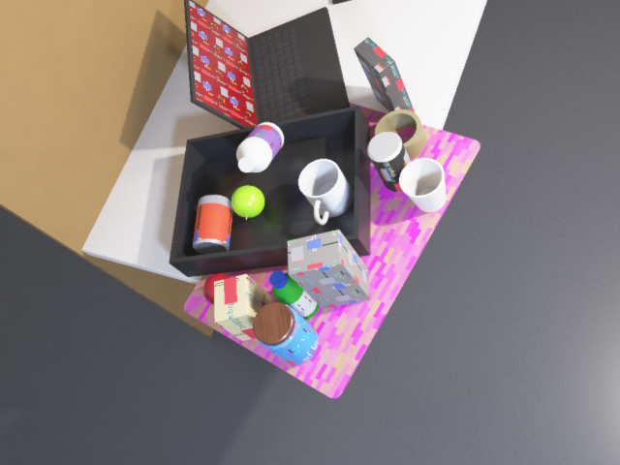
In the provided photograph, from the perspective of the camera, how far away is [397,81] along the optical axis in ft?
4.25

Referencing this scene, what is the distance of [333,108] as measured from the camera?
1.46 meters

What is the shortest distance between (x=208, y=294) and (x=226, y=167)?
33.5cm

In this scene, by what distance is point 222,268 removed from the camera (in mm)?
1367

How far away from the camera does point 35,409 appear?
86.98 inches

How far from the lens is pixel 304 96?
150.2 cm

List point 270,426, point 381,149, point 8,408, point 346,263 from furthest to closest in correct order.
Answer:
point 8,408 > point 270,426 > point 381,149 > point 346,263

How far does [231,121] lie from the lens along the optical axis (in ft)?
4.72

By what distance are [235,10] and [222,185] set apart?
53.4cm

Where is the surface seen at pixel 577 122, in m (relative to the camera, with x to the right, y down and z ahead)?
(0.779, -0.320, 1.952)

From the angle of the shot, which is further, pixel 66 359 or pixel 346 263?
pixel 66 359

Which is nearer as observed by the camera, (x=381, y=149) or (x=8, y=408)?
(x=381, y=149)

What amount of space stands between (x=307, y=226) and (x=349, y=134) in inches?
8.82

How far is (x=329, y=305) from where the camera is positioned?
1.26 m

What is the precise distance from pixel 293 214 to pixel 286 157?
14.7 cm

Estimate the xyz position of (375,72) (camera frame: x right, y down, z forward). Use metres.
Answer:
(0.124, -0.304, 1.273)

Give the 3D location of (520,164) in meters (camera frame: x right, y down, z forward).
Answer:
(0.616, -0.200, 1.960)

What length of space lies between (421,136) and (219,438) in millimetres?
1100

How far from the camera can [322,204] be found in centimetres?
130.3

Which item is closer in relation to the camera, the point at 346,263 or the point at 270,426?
the point at 346,263

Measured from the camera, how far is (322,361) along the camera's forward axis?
1220mm

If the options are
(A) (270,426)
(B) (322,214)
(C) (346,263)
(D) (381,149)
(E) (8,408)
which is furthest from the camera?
(E) (8,408)

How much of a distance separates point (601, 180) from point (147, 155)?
121.7cm
